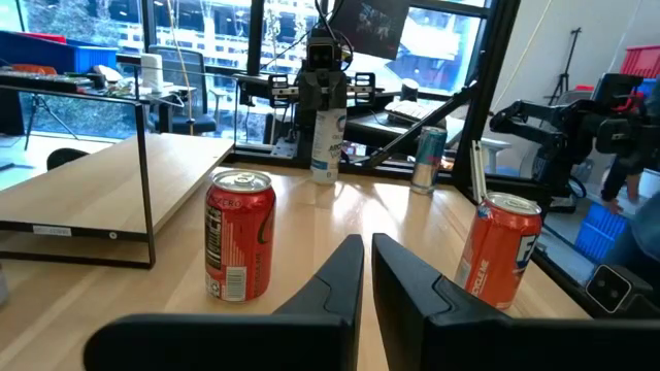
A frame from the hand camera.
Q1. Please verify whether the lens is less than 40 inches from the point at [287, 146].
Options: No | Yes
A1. Yes

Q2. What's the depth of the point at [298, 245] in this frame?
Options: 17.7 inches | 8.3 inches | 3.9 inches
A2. 17.7 inches

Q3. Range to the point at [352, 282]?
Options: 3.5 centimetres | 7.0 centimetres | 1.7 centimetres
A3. 7.0 centimetres

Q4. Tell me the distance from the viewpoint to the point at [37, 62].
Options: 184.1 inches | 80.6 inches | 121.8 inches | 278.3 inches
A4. 80.6 inches

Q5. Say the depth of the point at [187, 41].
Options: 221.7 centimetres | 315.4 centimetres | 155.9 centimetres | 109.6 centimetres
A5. 315.4 centimetres

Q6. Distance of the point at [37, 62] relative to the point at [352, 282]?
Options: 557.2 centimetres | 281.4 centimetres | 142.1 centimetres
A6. 281.4 centimetres

